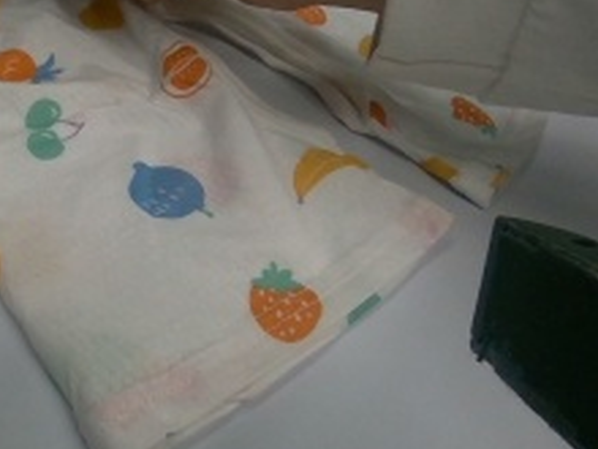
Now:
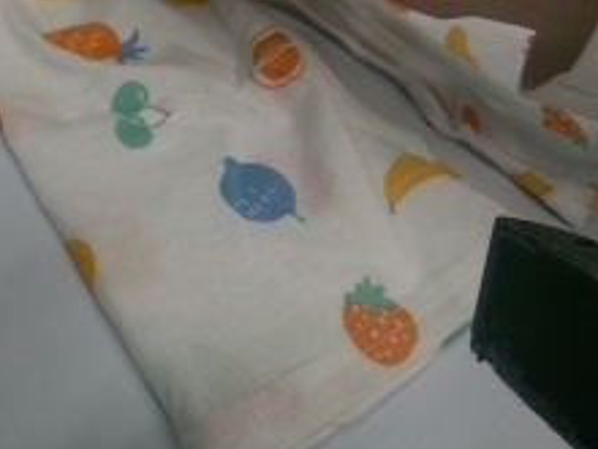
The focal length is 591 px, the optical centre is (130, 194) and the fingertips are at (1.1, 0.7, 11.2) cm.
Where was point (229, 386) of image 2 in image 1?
[129, 370]
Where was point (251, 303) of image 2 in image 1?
[156, 293]
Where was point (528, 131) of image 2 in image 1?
[435, 122]
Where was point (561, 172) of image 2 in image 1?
[465, 157]
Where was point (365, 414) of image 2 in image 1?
[270, 390]
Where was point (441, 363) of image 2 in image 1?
[349, 338]
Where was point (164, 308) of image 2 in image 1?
[67, 302]
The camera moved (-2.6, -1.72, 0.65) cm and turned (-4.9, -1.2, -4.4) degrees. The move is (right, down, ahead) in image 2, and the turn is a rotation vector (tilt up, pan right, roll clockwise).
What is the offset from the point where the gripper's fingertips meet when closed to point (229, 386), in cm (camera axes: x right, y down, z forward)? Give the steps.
In image 1: (129, 370)
Lens distortion: small
Without the rotation = (129, 370) rotated by (4.9, 1.2, 4.4) degrees = (130, 316)
Shift in x = 130 - 229 = -99 px
Pixels from centre = 130 - 130 = 0 px
Depth = (focal length * move right - pixels from centre * move ahead) / shift = (591 * (-2.6) - 0 * 0.65) / (-99) = (-1536.6 - 0) / (-99) = -1536.6 / (-99) = 15.5 cm
Right of the camera = (x - centre x) * depth / focal length = (229 - 130) * 15.5 / 591 = 2.6 cm
Down from the camera = (y - centre y) * depth / focal length = (386 - 194) * 15.5 / 591 = 5.0 cm
Offset = (right, down, depth) - fingertips = (2.6, 5.0, 15.5) - (1.1, 0.7, 11.2) = (1.5, 4.3, 4.3) cm
Between the fingers? no
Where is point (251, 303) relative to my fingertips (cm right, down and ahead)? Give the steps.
In image 1: (156, 293)
Lens distortion: small
Without the rotation = (156, 293) rotated by (4.9, 1.2, 4.4) degrees = (162, 244)
Shift in x = 162 - 251 = -89 px
Pixels from centre = 162 - 130 = 32 px
Depth = (focal length * move right - pixels from centre * move ahead) / shift = (591 * (-2.6) - 32 * 0.65) / (-89) = (-1536.6 - 20.8) / (-89) = -1557.4 / (-89) = 17.5 cm
Right of the camera = (x - centre x) * depth / focal length = (251 - 130) * 17.5 / 591 = 3.6 cm
Down from the camera = (y - centre y) * depth / focal length = (303 - 194) * 17.5 / 591 = 3.2 cm
Offset = (right, down, depth) - fingertips = (3.6, 3.2, 17.5) - (1.1, 0.7, 11.2) = (2.5, 2.5, 6.3) cm
Between the fingers? no
